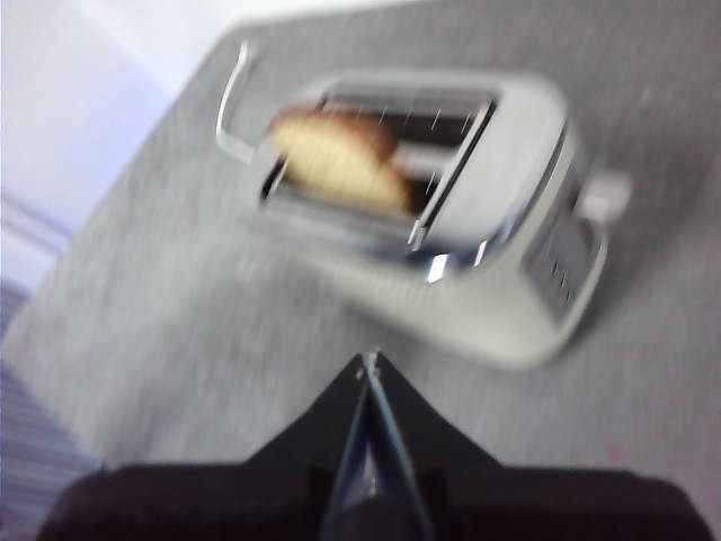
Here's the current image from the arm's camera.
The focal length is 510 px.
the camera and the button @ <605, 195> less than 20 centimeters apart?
no
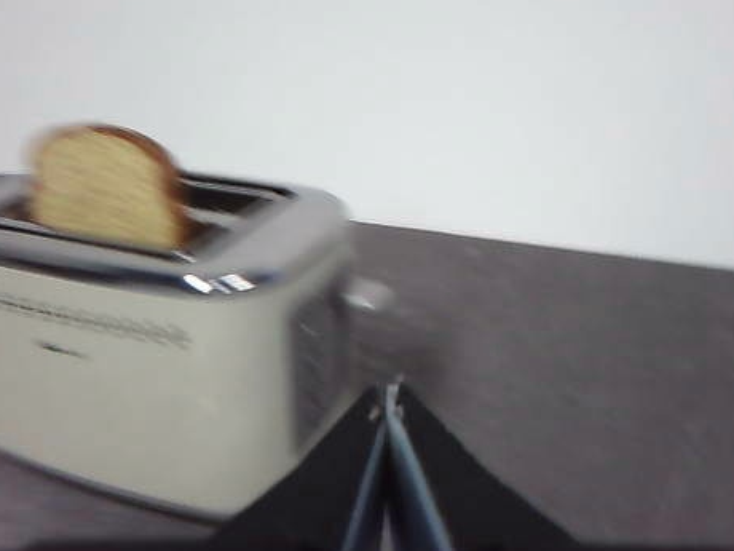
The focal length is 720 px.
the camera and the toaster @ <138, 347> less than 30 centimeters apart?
no
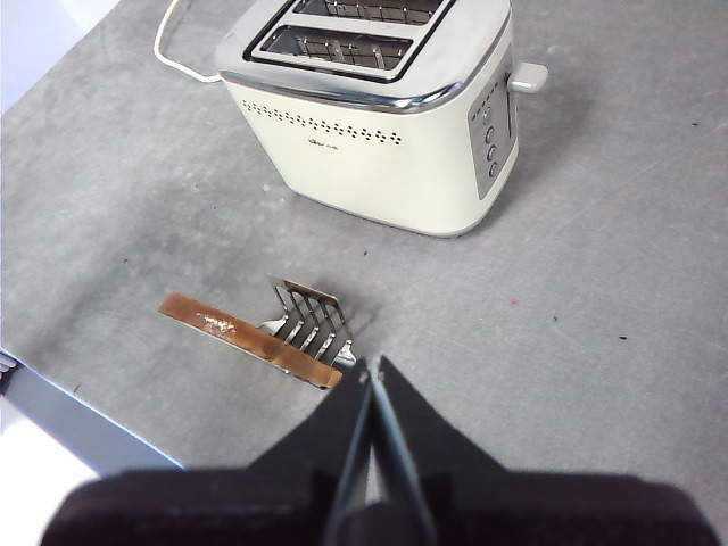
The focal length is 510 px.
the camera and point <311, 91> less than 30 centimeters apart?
no
